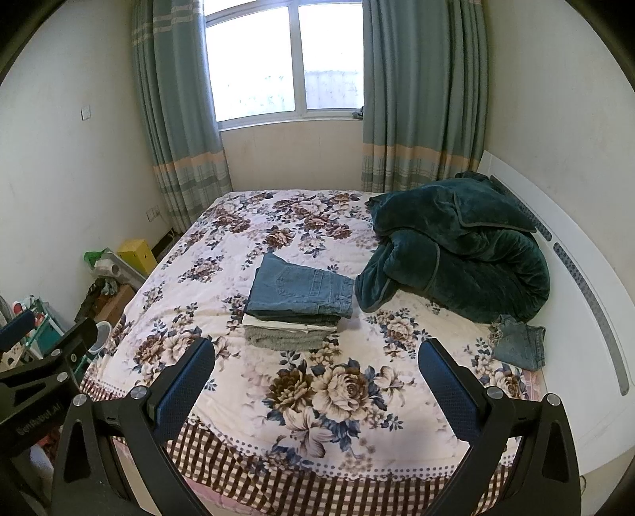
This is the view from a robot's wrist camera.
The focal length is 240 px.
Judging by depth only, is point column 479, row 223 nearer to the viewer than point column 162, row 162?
Yes

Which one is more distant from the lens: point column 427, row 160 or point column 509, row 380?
Point column 427, row 160 is more distant.

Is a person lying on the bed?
No, nobody is.

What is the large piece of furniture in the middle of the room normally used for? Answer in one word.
Sleeping

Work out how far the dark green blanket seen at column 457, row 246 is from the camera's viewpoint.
Looks like 0.87 m.

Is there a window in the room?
Yes, there is.

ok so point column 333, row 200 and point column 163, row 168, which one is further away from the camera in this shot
Point column 163, row 168 lies farther out.

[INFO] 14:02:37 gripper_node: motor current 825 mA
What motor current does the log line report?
The log line reports a motor current of 825 mA.

